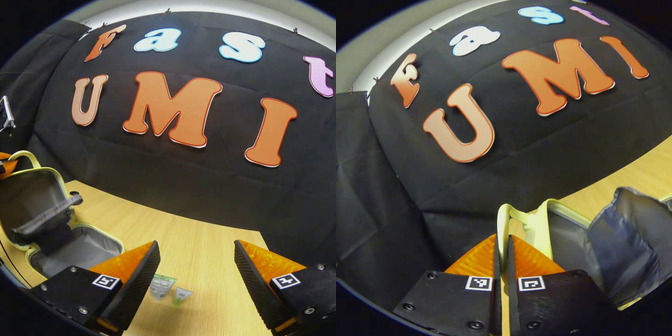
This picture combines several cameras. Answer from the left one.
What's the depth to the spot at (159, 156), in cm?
63.4 cm
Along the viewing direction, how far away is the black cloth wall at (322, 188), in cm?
45.3 cm
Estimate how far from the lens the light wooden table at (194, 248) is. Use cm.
49.7 cm
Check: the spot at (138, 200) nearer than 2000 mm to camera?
yep
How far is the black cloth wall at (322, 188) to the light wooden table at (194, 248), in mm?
645 mm
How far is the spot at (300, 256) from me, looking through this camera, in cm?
53.7 cm
